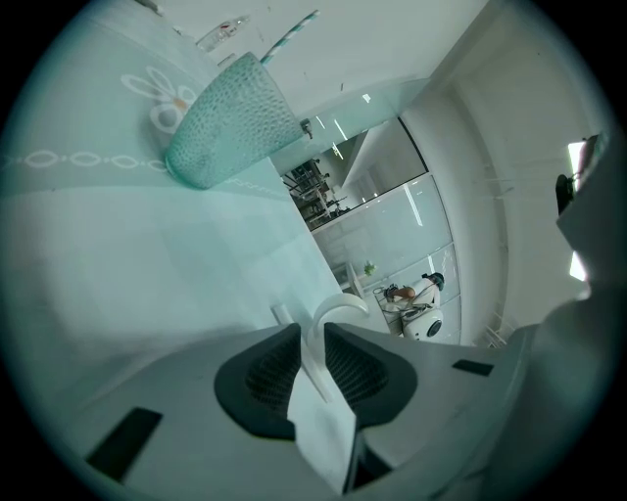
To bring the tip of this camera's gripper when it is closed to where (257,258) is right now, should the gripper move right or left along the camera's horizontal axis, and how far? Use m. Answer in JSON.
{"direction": "left", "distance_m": 0.066}

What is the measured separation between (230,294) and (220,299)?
0.01 m

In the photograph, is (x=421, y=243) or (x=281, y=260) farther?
(x=421, y=243)

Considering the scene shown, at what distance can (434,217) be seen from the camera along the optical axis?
169.7 centimetres

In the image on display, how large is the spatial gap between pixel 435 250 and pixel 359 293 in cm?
144.7

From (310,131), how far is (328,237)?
4.116ft

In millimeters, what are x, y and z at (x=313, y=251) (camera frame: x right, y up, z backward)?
(5, -8, -374)

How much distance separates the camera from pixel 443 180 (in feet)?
5.08

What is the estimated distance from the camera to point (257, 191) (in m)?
0.23

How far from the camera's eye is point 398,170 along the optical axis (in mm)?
2080

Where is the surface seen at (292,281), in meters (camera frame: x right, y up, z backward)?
(-0.028, -0.046, -0.204)

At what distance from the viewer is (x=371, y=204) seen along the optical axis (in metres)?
1.78

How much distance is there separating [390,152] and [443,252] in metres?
1.83

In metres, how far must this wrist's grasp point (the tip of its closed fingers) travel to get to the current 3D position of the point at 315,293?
0.16

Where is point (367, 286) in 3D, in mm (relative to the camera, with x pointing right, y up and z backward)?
(818, -551, -2057)

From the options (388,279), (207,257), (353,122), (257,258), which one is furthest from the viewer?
(388,279)

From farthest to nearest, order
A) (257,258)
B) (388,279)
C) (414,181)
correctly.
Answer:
1. (388,279)
2. (414,181)
3. (257,258)

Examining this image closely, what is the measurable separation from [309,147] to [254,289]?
70.29 inches

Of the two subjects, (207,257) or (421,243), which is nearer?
(207,257)

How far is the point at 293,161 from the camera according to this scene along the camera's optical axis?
1.65m

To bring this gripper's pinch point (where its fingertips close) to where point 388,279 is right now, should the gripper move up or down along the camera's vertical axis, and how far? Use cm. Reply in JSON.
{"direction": "down", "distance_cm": 39.2}

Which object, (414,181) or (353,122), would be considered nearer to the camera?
(353,122)

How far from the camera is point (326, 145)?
5.215 feet

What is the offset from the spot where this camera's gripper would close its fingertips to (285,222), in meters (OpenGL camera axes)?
(-0.060, 0.105, -0.173)

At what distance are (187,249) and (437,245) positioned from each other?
8.393ft

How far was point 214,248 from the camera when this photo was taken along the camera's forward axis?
0.10 meters

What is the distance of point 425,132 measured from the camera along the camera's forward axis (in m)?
1.40
